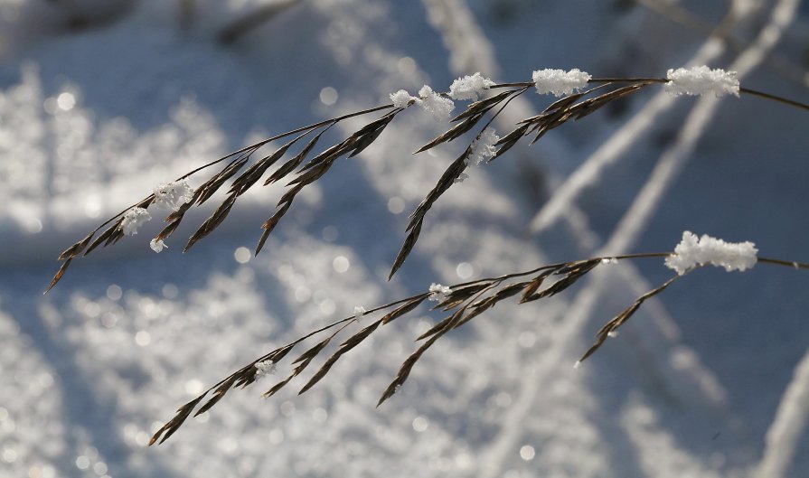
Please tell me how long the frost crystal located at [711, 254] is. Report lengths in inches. Somewhere around 0.6 inches.
